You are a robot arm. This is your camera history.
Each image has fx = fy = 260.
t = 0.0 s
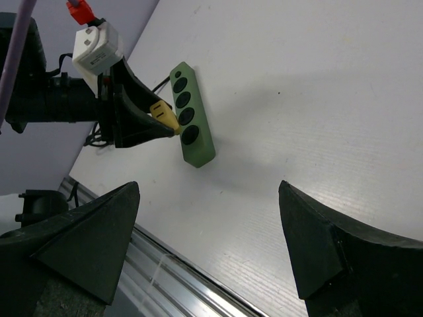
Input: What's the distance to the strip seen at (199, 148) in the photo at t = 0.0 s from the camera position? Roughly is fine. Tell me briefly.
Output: It's 41 centimetres away.
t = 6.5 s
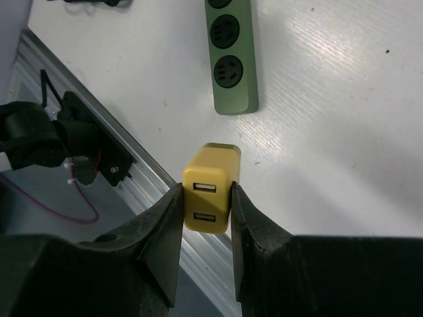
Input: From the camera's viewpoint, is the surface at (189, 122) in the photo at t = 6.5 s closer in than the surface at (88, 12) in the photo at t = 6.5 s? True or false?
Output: true
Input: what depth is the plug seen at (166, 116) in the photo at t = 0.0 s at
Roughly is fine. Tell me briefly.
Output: That's 38 centimetres.
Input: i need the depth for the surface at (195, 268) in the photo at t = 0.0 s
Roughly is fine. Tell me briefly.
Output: It's roughly 37 centimetres from the lens.
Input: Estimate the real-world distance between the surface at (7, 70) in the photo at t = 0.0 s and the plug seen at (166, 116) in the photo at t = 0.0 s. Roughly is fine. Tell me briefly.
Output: approx 21 centimetres
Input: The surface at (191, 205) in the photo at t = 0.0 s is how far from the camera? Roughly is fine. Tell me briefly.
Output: About 42 centimetres.
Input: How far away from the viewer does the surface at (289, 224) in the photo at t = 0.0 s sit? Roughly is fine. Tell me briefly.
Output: The surface at (289, 224) in the photo at t = 0.0 s sits about 13 centimetres away.
